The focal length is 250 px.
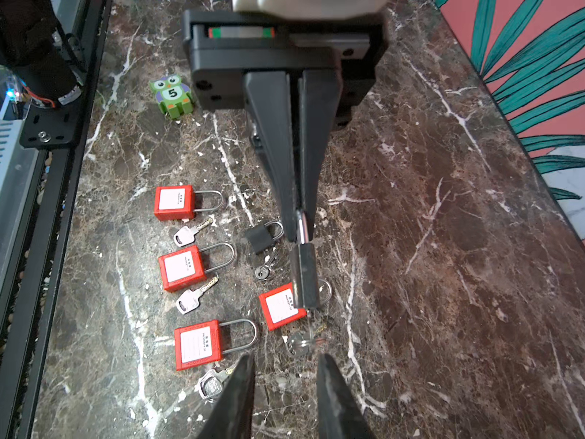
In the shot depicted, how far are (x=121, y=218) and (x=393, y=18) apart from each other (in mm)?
657

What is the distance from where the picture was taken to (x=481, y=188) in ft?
1.317

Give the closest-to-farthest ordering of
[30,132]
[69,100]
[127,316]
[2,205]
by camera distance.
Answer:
[127,316]
[2,205]
[30,132]
[69,100]

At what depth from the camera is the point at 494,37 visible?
0.516m

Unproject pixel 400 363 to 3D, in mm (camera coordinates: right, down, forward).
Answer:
(125, 156, 288)

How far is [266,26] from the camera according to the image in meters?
0.119

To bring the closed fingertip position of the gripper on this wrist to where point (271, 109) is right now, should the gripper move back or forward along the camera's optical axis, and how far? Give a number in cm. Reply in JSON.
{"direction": "forward", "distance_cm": 2.7}

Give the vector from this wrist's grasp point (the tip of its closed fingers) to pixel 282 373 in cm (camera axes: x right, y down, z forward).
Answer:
(-0.7, 10.7, 17.7)

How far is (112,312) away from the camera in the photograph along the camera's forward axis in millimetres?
274

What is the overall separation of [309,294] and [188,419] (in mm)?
235

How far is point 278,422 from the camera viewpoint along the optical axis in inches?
9.92

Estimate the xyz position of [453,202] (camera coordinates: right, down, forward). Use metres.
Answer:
(0.243, -0.023, 0.386)

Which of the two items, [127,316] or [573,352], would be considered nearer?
[127,316]

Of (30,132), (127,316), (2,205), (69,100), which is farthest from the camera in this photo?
(69,100)

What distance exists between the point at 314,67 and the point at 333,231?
0.244m

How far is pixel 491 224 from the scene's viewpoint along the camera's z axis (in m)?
0.377

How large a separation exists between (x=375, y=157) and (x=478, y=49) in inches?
15.25

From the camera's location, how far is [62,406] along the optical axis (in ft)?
0.771

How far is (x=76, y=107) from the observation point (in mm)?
366

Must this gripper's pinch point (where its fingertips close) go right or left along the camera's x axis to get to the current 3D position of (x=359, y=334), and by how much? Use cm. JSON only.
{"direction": "right", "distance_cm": 8.4}

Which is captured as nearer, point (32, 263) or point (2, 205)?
point (32, 263)

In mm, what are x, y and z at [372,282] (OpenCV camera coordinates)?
(103, 77, 322)

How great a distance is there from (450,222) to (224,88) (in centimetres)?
36.7

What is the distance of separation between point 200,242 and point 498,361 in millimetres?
388

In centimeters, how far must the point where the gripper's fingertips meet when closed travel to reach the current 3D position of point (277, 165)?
8.5

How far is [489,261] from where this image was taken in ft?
1.155

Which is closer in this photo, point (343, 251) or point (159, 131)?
point (343, 251)
